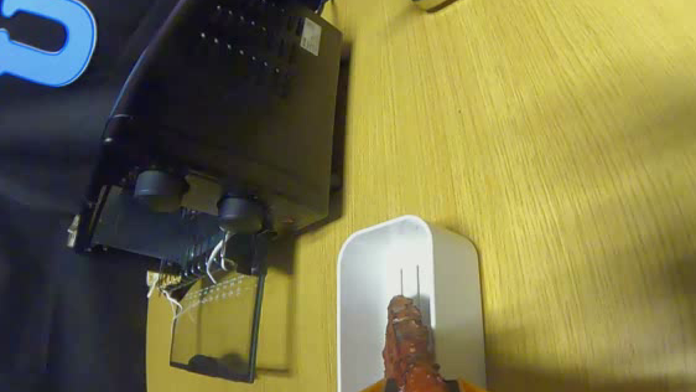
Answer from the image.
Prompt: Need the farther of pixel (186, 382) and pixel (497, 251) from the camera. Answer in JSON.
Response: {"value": "pixel (186, 382)"}

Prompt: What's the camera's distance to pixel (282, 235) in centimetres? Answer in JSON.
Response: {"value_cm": 39.5}

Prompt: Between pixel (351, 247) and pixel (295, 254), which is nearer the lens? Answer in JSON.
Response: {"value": "pixel (351, 247)"}

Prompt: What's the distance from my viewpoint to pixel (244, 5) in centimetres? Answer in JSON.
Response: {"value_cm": 32.9}

